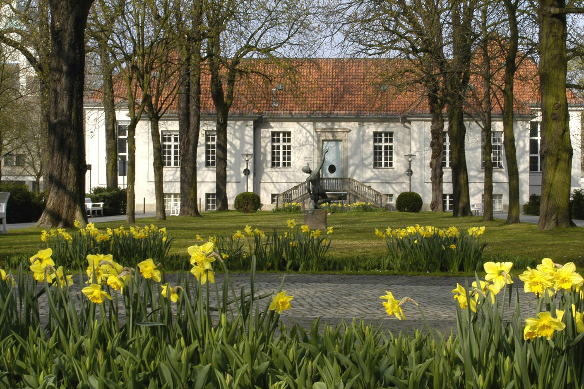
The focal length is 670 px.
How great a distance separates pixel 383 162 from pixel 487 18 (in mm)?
19111

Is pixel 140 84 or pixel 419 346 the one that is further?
pixel 140 84

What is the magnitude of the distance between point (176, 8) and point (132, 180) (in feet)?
16.3

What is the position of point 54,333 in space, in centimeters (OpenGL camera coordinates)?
(-114, -67, -332)

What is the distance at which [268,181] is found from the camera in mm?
36910

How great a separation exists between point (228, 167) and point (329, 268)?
28268 millimetres

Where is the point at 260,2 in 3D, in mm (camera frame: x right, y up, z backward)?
(-1022, 6293, -21922)

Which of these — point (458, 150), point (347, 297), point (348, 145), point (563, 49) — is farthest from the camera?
point (348, 145)

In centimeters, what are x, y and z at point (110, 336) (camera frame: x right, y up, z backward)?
(-87, -68, -329)

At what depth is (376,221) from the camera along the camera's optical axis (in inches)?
818

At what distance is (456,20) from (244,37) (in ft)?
23.9

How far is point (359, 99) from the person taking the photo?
3766cm

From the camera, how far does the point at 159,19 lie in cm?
1807

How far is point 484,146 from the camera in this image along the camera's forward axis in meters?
22.1

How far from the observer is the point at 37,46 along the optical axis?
72.3ft

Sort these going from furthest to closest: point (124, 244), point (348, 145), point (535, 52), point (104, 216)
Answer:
point (348, 145) > point (104, 216) > point (535, 52) > point (124, 244)

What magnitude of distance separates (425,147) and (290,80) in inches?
510

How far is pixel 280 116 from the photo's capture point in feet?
121

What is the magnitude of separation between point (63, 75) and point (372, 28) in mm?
9168

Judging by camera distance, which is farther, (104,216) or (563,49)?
(104,216)

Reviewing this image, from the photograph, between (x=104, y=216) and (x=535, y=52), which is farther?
(x=104, y=216)

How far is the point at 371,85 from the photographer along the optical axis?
2178 centimetres

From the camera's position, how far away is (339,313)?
18.9ft
